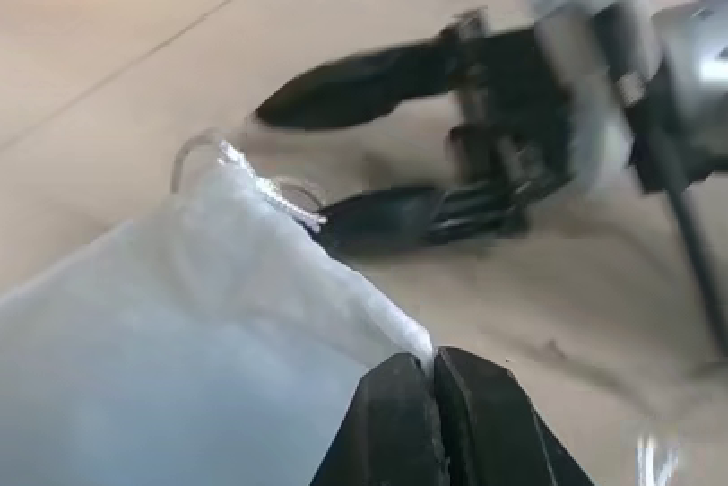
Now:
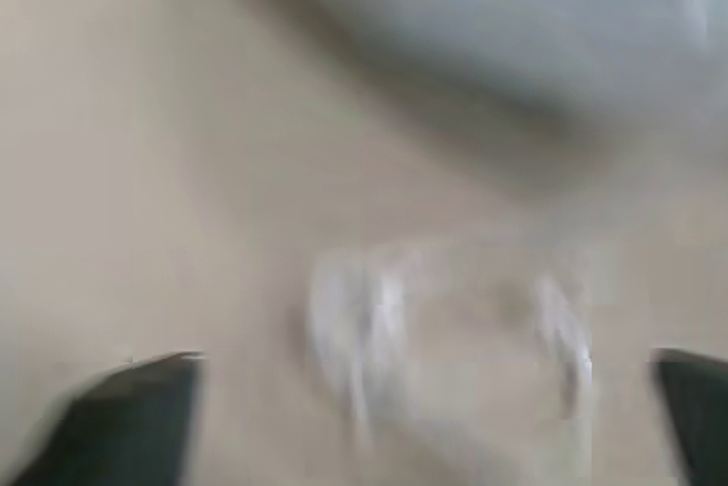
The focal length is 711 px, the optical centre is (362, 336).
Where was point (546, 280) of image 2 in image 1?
hidden
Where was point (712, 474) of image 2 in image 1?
on the gripper
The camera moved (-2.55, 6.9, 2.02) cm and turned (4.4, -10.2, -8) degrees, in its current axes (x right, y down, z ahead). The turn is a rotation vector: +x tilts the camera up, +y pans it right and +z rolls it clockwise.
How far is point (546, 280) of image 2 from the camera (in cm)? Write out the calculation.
Same point in image 1: hidden, so can't triangulate
Depth ≈ 17.9 cm
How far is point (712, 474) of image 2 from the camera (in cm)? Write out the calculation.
Same point in image 1: it moves with the camera, so can't triangulate
Depth ≈ 8.5 cm
